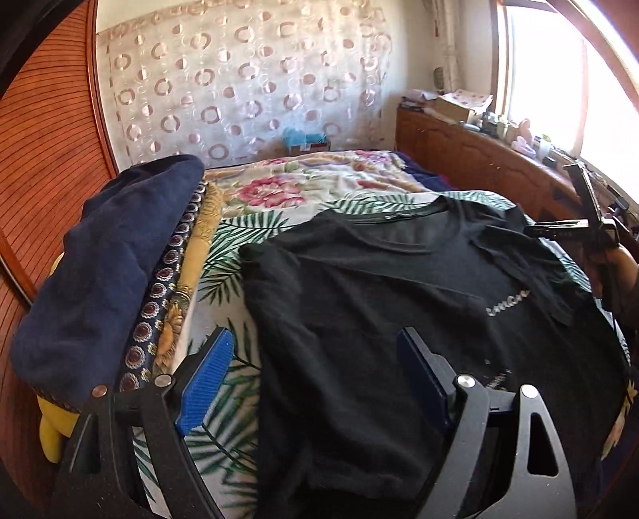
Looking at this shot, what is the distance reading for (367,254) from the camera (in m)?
0.232

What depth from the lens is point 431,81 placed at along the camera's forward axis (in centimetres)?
148.5

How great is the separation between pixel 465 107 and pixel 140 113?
220.9 cm

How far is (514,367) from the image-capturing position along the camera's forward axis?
13.9 cm

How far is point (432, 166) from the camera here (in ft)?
5.064

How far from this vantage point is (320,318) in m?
0.181

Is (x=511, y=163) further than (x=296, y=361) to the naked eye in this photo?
Yes

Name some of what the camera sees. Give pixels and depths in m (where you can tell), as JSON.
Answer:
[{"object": "sill", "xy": [564, 157]}, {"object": "black T-shirt", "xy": [360, 288], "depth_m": 0.203}]

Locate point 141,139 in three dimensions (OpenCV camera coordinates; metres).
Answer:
(-1.248, -0.939, 1.285)

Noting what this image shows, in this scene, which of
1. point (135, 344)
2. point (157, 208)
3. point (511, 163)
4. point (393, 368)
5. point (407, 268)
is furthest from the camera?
point (511, 163)

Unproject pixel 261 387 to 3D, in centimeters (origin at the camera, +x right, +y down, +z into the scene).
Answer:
(-3.4, 7.6, 14.5)

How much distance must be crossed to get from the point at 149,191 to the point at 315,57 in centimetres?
179.9

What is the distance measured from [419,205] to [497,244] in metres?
0.124

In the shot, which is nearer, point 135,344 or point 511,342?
point 135,344

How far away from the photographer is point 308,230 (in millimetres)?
258

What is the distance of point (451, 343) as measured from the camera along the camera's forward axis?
164mm

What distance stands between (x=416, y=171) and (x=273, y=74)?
1.185m

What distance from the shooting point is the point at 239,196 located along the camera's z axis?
0.915 metres
